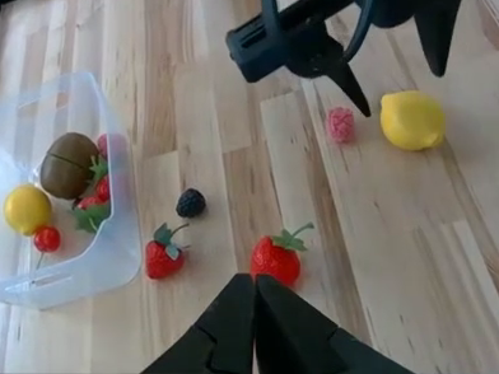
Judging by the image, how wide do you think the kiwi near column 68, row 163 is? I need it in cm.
About 4.8 centimetres
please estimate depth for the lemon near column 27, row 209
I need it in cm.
About 38.2 centimetres
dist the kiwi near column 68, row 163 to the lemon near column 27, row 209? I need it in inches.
About 2.2 inches
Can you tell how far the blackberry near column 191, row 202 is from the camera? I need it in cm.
About 34.9 centimetres
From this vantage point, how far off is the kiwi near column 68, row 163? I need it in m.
About 0.384 metres
